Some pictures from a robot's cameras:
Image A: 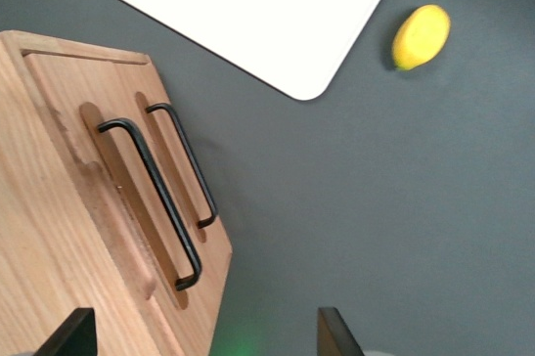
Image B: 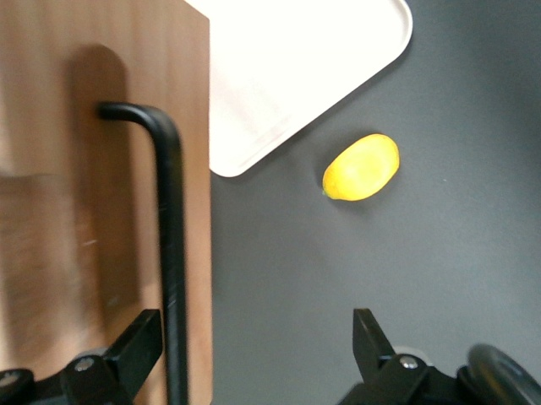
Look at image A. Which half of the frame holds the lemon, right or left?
Right

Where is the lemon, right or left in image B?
Right

